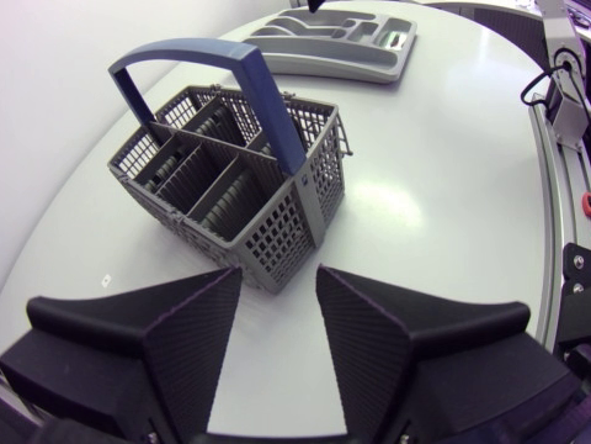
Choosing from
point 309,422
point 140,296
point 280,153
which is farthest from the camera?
point 309,422

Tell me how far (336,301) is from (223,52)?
0.13 m

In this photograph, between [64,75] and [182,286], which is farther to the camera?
[64,75]

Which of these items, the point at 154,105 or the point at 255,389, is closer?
the point at 255,389

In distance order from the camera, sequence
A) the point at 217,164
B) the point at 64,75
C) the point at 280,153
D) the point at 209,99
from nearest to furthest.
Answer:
the point at 280,153
the point at 217,164
the point at 209,99
the point at 64,75

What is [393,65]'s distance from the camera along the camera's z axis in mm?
427

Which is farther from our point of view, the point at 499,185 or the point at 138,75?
the point at 138,75

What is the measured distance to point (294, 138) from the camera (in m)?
0.17

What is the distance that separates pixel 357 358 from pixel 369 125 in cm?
35.7

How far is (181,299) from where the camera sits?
0.06 metres

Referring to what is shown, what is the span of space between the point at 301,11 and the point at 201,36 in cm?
36.5

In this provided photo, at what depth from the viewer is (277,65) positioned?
0.47 metres

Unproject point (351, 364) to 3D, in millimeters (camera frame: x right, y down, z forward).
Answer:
(17, 41, 73)

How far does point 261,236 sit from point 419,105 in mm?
332

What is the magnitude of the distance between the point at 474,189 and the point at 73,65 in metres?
0.81

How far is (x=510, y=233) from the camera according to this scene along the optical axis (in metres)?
0.24

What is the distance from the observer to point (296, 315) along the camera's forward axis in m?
0.26

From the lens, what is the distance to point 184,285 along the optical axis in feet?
0.24

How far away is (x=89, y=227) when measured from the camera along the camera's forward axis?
1.291 feet

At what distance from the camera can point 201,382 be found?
0.07 meters

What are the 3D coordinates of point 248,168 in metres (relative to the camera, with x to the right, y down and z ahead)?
(-0.041, -0.047, 0.237)

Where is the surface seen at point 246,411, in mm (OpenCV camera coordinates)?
(-42, 178, 215)

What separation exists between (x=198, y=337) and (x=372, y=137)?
0.35 meters
